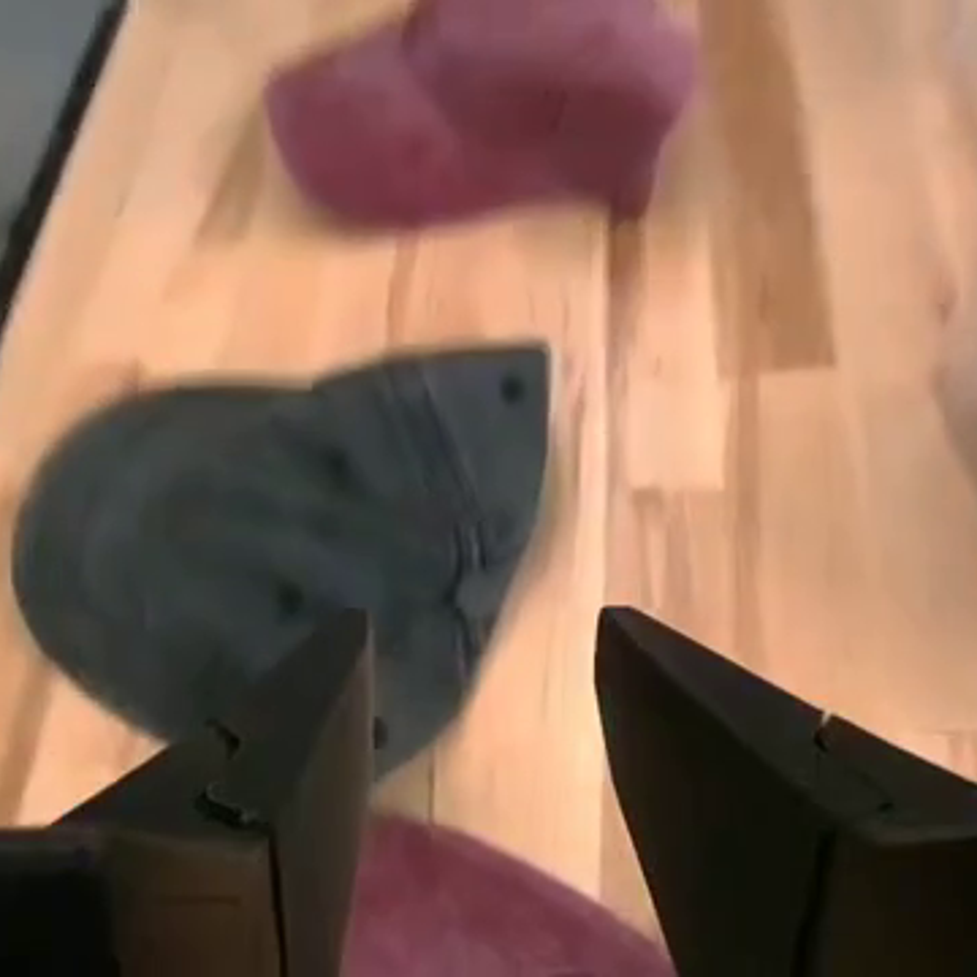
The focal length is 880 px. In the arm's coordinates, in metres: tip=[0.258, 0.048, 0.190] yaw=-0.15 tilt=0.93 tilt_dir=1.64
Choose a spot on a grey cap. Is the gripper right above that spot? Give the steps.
Grey cap: at (291, 530)
Where the gripper would land: (629, 863)
Error right in the picture ≈ -0.103 m
Error up in the picture ≈ 0.111 m
Picture right, in the arm's axes = (cos(yaw), sin(yaw)) = (cos(-0.15), sin(-0.15)) = (0.989, -0.149)
Picture up, in the arm's axes = (-sin(yaw), cos(yaw)) = (0.149, 0.989)
Move = error right × picture right + error up × picture up = -0.103 × (0.989, -0.149) + 0.111 × (0.149, 0.989) = (-0.085, 0.125) m
Goal = tip + move = (0.258, 0.048) + (-0.085, 0.125) = (0.173, 0.173) m
Distance to move = √((-0.085)² + 0.125²) = 0.151 m
Lined up (within 0.02 m)? 0.151 ≥ 0.02, so no
